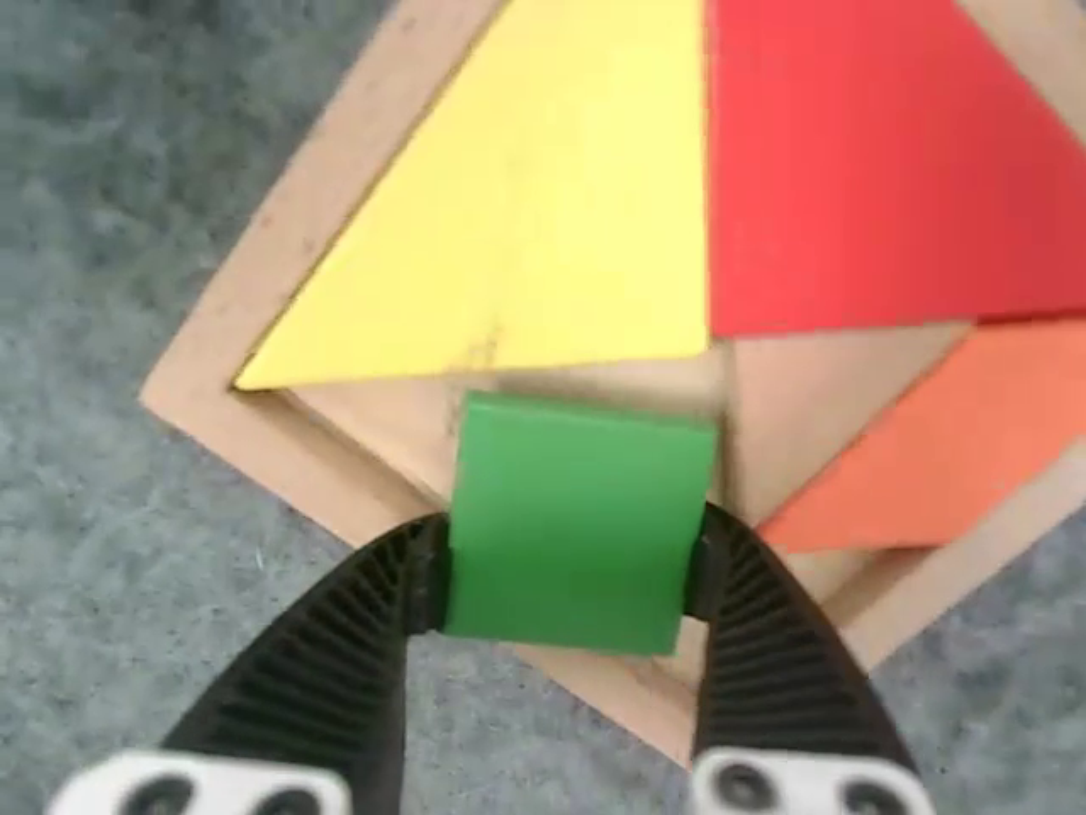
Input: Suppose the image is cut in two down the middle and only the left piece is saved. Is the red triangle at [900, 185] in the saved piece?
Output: no
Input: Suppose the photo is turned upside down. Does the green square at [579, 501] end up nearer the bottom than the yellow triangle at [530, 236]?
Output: no
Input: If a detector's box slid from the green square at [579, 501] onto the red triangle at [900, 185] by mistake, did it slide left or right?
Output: right
